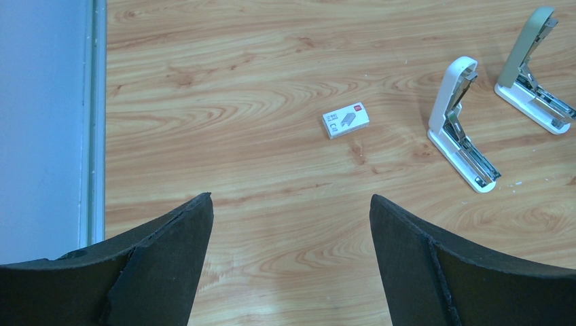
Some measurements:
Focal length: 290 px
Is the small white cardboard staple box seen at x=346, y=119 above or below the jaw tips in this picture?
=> above
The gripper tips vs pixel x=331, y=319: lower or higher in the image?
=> higher
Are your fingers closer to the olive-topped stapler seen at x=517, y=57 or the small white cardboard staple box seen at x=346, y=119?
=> the small white cardboard staple box
